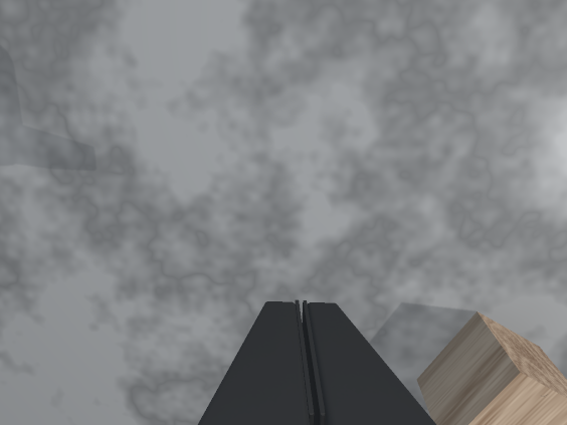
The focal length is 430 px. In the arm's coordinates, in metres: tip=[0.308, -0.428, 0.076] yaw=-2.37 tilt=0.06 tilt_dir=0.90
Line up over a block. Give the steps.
Block: pixel (498, 382)
Spot straight below the gripper: (295, 200)
Gap right in the image: about 0.082 m
Gap up in the image: about -0.062 m
Image right, in the arm's axes = (cos(yaw), sin(yaw)) = (cos(-2.37), sin(-2.37)) = (-0.717, -0.697)
Image up, in the arm's axes = (-sin(yaw), cos(yaw)) = (0.697, -0.717)
Move = gap right * image right + gap up * image up = 0.082 * (-0.717, -0.697) + (-0.062) * (0.697, -0.717) = (-0.102, -0.013) m
Target = tip + move = (0.308, -0.428) + (-0.102, -0.013) = (0.206, -0.441) m
Distance to move = sqrt((-0.102)^2 + (-0.013)^2) = 0.103 m
Lined up already (within 0.02 m)? 0.103 >= 0.02, so no
